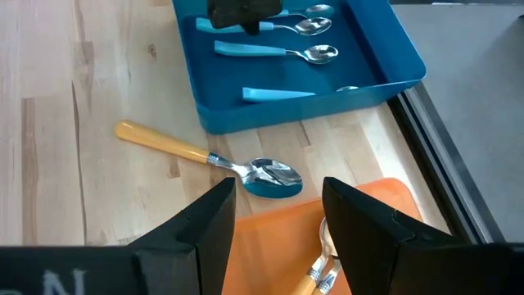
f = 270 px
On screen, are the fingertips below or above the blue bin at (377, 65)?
below

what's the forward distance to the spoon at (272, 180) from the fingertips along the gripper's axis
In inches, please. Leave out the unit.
5.3

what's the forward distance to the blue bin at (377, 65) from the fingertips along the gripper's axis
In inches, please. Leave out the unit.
10.6

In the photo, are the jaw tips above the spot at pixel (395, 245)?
yes

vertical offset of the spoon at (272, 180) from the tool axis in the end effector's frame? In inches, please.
down by 2.6

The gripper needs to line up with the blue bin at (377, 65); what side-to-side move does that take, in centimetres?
right by 14.3

